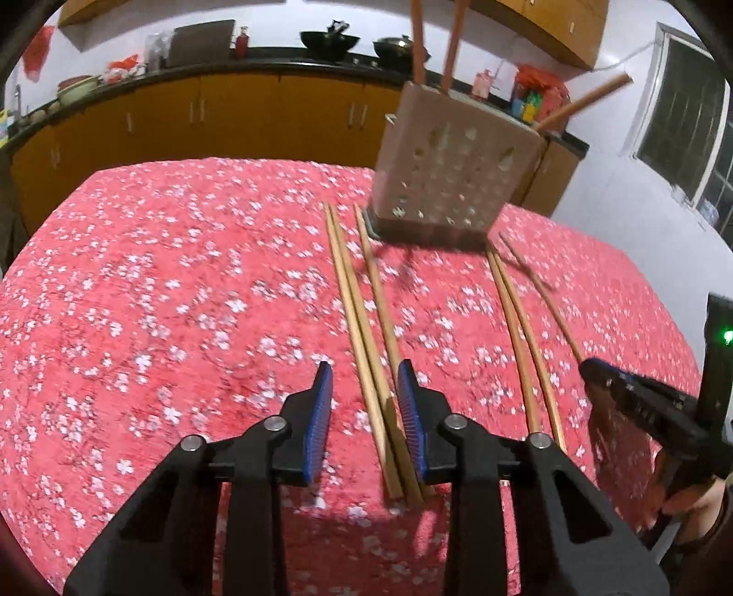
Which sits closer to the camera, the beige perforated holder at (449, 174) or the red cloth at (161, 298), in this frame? the red cloth
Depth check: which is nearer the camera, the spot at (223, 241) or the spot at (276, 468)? the spot at (276, 468)
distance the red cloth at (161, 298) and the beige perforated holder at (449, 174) 243 mm
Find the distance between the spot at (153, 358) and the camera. 130 mm
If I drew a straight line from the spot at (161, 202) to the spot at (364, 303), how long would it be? 243 mm
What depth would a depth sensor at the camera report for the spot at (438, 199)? 231 mm
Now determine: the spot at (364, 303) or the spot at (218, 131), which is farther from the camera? the spot at (218, 131)
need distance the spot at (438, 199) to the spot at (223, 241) 187 mm
